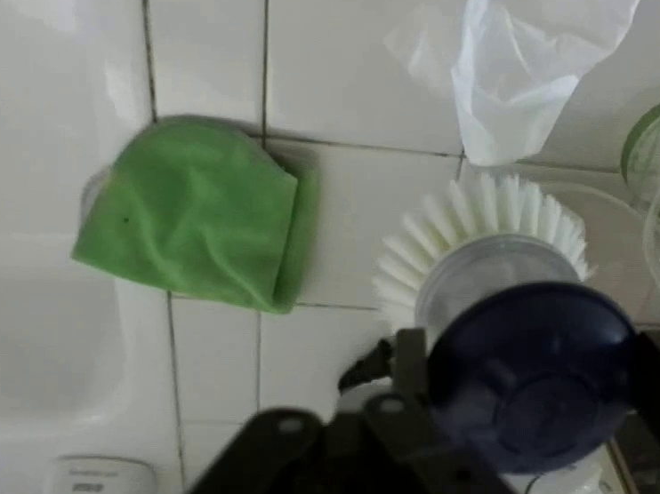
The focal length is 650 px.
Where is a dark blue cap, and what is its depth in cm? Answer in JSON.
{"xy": [530, 356], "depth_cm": 15.1}
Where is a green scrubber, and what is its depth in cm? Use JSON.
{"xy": [197, 227], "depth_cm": 35.9}
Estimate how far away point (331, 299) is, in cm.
42.1
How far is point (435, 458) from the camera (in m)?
0.100
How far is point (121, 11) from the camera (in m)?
0.314
